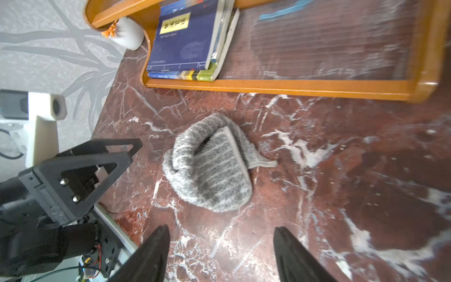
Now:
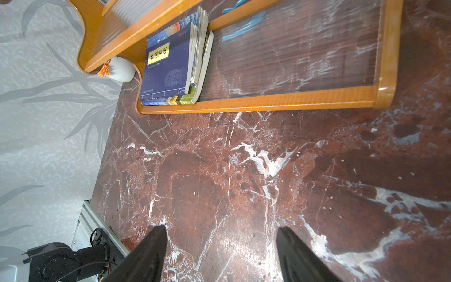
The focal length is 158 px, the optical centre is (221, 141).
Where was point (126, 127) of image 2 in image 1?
[127, 99]
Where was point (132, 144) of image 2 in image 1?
[135, 119]
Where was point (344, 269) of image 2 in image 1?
[387, 266]
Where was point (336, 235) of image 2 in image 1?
[381, 232]
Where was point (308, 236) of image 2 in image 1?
[348, 230]
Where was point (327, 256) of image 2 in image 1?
[368, 252]
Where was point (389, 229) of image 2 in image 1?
[440, 230]
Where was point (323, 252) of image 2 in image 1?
[364, 247]
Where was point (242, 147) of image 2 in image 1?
[276, 134]
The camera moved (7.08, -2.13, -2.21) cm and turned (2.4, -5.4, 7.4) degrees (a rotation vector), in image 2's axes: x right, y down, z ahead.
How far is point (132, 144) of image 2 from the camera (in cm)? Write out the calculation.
Match in image 1: (135, 119)
Lens distortion: small
With the camera's turn undone = (135, 119) rotated by (-2.4, 5.4, -7.4) degrees = (152, 136)
Disparity in x = 152 - 132 = 20 px
Pixels from centre = 152 - 221 = -69 px
Depth = (focal length × move right - pixels from centre × move ahead) / disparity = (158 × 7.08 - (-69) × (-2.21)) / 20 = (1118.64 - 152.49) / 20 = 966.15 / 20 = 48.3 cm
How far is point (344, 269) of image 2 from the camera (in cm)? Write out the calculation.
Match in image 1: (387, 266)
Lens distortion: small, but non-square pixels can throw off triangulation
Estimated depth ≈ 16.0 cm
